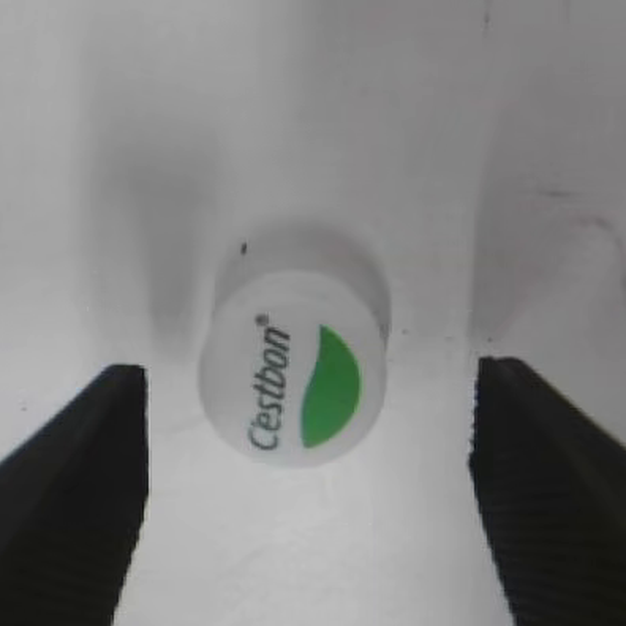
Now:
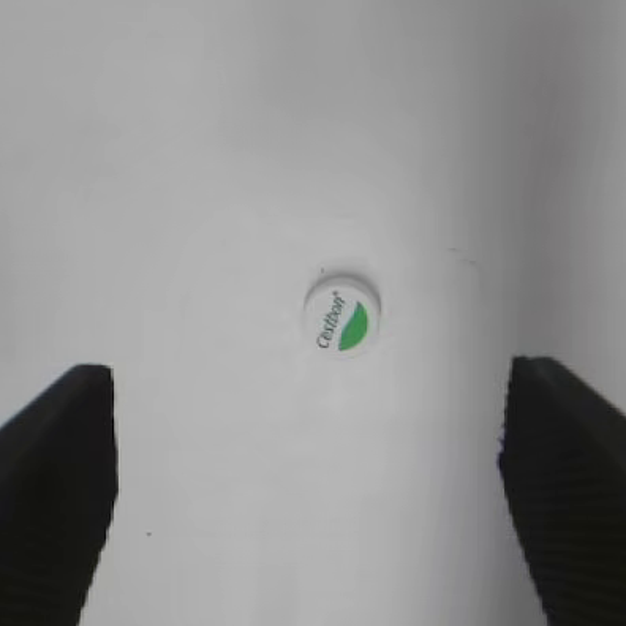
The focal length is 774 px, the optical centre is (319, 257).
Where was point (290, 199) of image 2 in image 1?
[152, 77]
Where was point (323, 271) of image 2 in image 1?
[246, 250]
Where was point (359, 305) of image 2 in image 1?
[329, 337]
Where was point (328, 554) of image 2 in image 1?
out of view
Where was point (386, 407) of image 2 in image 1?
[405, 541]
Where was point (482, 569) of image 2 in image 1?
out of view
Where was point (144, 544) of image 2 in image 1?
out of view
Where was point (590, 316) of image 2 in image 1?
out of view
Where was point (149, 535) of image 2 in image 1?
out of view
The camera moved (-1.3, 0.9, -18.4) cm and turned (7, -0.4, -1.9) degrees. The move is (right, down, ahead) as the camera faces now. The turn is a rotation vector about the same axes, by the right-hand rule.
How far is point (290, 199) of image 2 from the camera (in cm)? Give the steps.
Same point in image 1: (152, 77)
Lens distortion: small
Corrected for the turn = (152, 77) rotated by (-7, 0.4, 1.9) degrees = (165, 169)
Shift in x = 165 − 290 = -125 px
Pixels from centre = 165 − 319 = -154 px
Depth = (focal length × move right − pixels from centre × move ahead) ÷ shift = (774 × (-1.3) − (-154) × (-18.4)) ÷ (-125) = (-1006.2 − 2833.6) ÷ (-125) = -3839.8 ÷ (-125) = 30.7 cm
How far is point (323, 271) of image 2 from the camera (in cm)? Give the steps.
Same point in image 1: (246, 250)
Lens distortion: small
Corrected for the turn = (246, 250) rotated by (-7, 0.4, 1.9) degrees = (250, 343)
Shift in x = 250 − 323 = -73 px
Pixels from centre = 250 − 319 = -69 px
Depth = (focal length × move right − pixels from centre × move ahead) ÷ shift = (774 × (-1.3) − (-69) × (-18.4)) ÷ (-73) = (-1006.2 − 1269.6) ÷ (-73) = -2275.8 ÷ (-73) = 31.2 cm
